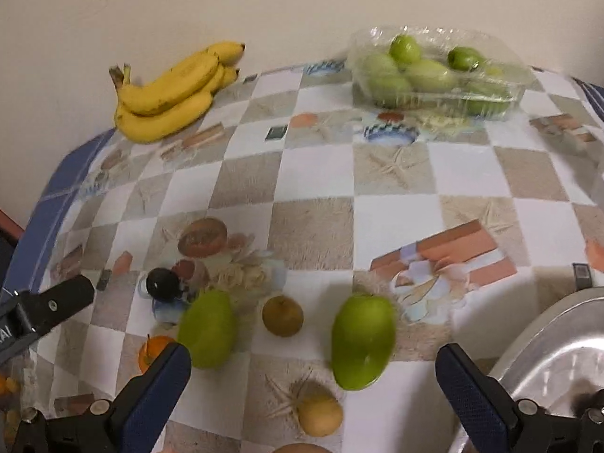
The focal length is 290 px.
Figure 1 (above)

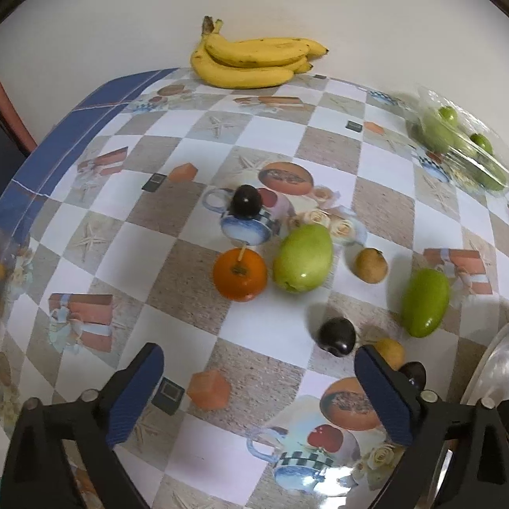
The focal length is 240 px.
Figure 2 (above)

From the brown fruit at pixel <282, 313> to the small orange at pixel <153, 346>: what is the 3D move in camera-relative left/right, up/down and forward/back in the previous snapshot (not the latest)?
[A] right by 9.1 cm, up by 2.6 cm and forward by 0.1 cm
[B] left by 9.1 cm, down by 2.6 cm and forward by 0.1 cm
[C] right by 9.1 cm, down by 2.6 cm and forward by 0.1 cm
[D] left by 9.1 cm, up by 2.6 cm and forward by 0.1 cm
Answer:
B
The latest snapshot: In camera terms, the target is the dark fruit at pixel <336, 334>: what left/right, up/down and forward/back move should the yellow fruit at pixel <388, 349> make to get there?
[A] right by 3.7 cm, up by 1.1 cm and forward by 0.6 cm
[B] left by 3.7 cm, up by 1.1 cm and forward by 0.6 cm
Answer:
B
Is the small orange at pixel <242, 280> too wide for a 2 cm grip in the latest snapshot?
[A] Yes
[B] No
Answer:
A
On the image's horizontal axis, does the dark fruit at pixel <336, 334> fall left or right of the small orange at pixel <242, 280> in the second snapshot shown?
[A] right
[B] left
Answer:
A
